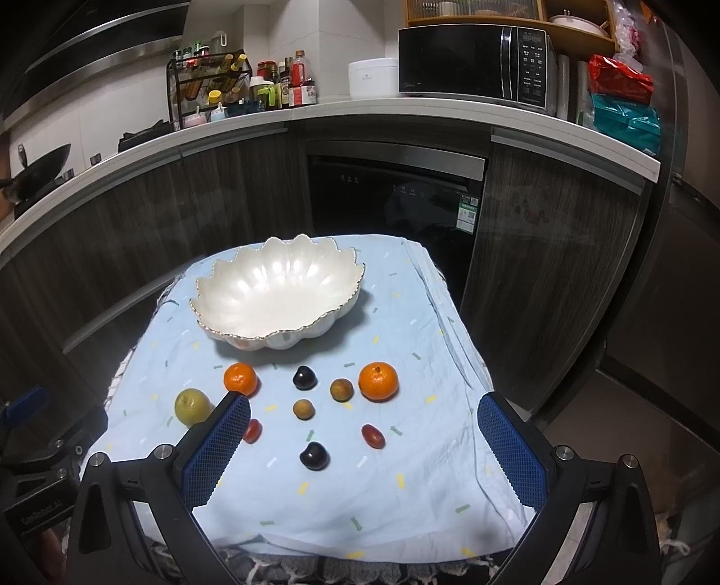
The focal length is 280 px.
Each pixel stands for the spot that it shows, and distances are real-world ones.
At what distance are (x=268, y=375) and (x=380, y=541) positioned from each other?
0.806ft

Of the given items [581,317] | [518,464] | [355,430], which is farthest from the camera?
[581,317]

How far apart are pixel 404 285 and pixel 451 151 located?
307 mm

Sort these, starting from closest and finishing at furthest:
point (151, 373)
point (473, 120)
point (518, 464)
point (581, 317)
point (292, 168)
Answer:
point (518, 464) < point (151, 373) < point (473, 120) < point (581, 317) < point (292, 168)

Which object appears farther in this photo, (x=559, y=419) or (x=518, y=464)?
(x=559, y=419)

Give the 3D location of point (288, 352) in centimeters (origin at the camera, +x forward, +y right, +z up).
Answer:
(37.9, -10.6, -5.7)

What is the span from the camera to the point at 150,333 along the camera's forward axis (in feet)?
1.295

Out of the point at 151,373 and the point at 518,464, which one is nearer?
the point at 518,464

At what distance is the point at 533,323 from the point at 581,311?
122 millimetres

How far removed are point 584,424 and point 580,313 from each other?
0.769 feet

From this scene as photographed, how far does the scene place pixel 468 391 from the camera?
307 mm

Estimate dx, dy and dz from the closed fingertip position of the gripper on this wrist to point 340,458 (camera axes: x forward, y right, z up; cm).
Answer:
(12.8, -2.4, -11.5)

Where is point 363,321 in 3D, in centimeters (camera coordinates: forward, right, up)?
(42.5, 0.1, -1.4)

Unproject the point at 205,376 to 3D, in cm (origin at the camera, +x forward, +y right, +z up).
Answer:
(34.1, -22.4, -9.3)

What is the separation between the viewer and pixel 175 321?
0.425 metres

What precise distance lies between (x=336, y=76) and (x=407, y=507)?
1189 millimetres

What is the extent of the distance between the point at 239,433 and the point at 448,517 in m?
0.221

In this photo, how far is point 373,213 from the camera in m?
0.728

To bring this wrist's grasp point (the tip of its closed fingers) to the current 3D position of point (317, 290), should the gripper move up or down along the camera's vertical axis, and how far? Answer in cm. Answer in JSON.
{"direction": "up", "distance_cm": 7.3}

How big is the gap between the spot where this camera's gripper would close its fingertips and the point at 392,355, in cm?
24.1

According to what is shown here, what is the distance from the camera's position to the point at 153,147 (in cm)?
44.6

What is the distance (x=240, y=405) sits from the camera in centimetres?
9.3

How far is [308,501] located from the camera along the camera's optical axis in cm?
21.9

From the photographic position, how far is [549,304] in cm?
49.1

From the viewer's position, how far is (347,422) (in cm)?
29.2

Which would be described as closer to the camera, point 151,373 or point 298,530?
point 298,530

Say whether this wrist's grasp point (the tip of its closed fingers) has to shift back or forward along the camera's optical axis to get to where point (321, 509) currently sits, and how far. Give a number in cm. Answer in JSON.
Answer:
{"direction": "forward", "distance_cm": 8.4}
